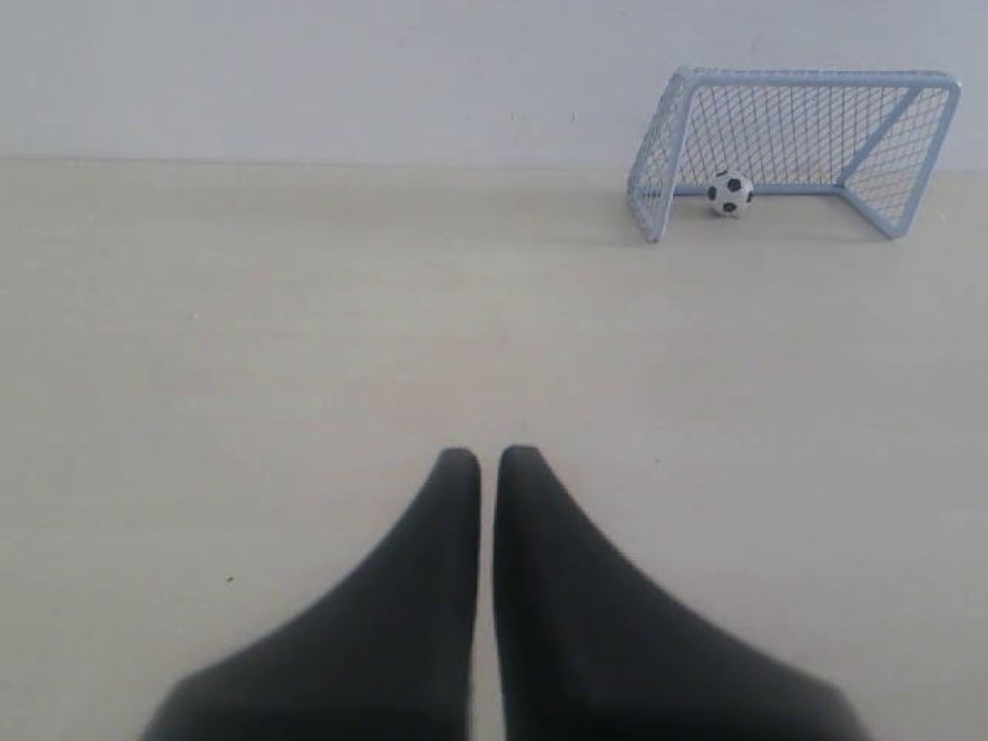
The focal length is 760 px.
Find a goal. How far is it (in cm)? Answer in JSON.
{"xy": [856, 138], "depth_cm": 64.5}
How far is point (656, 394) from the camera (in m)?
0.429
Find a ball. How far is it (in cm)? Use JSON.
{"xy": [732, 189], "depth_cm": 61.1}
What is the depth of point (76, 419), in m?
0.404
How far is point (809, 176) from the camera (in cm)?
67.2
